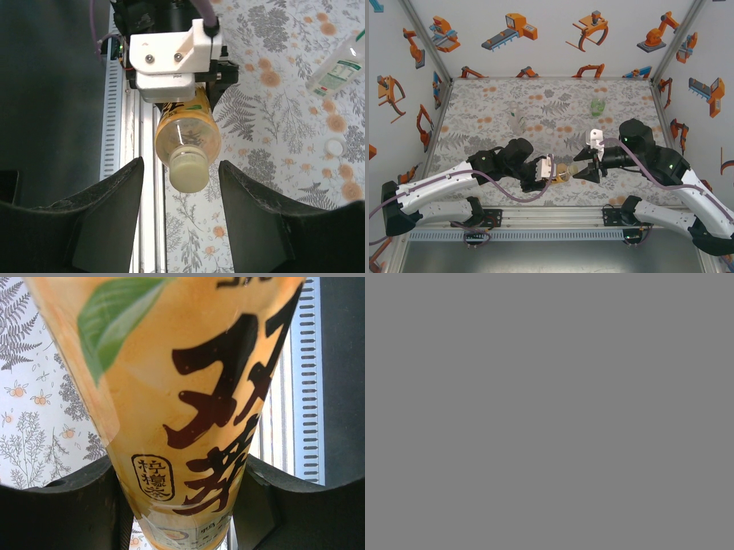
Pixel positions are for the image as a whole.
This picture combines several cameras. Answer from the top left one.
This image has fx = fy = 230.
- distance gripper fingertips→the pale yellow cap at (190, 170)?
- Approx. 1.4 centimeters
